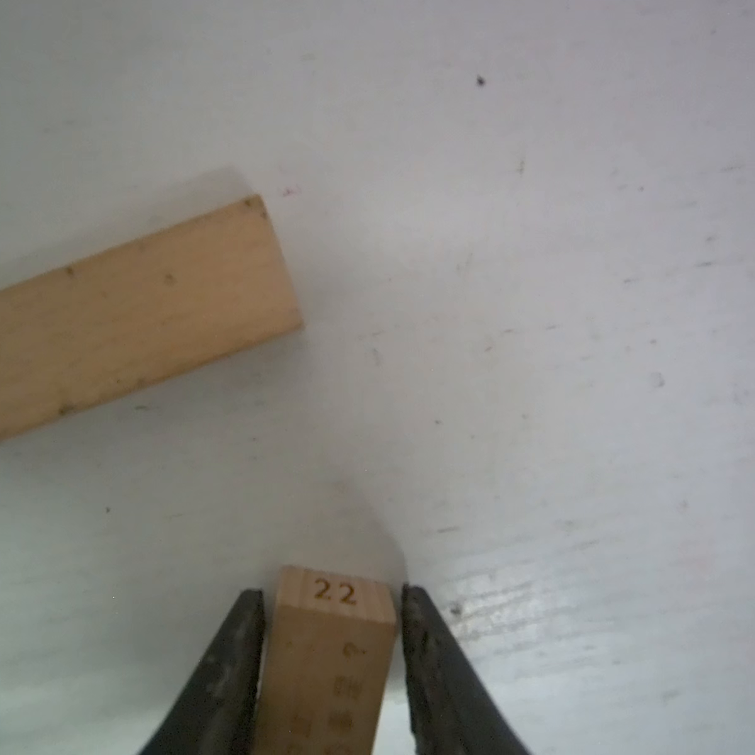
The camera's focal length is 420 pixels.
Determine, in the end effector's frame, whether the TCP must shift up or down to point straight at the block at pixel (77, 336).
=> up
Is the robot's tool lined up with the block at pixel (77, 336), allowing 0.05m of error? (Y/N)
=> N
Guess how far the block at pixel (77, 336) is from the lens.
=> roughly 0.080m
